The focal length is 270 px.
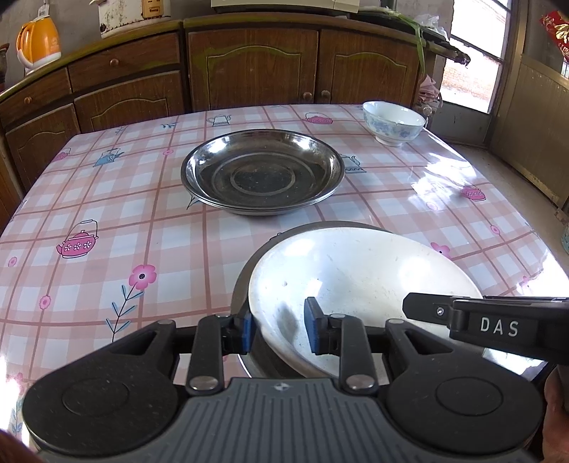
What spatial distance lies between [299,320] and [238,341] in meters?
0.071

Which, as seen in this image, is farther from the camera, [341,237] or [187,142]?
[187,142]

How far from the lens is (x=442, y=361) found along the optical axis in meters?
0.061

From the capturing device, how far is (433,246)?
0.909ft

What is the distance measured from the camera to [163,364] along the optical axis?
0.069m

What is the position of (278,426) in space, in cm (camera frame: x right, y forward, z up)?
(-0.1, 4.6, -3.8)

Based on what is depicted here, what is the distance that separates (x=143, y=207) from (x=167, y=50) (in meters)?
0.555

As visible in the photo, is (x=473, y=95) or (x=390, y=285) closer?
(x=390, y=285)

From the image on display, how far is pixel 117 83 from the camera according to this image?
563 millimetres

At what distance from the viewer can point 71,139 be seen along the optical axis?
475 mm

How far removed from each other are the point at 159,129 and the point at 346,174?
400mm

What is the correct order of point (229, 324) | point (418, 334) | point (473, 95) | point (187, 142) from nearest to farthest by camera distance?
point (418, 334) → point (229, 324) → point (187, 142) → point (473, 95)

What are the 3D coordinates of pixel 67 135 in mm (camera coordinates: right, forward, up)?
(-704, 596, 350)

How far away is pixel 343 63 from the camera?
0.656 metres

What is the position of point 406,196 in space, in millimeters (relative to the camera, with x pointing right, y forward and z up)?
(175, 345, 66)

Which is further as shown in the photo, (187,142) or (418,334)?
(187,142)

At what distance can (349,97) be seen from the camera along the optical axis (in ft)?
2.422

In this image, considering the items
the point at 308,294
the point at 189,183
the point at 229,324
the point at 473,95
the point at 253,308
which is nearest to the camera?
the point at 229,324

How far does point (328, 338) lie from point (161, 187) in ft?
1.065

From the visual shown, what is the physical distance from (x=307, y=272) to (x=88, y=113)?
2.796 ft

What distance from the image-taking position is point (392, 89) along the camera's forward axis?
0.729 m

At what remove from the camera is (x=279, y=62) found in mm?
630

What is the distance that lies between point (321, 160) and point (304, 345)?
0.910ft
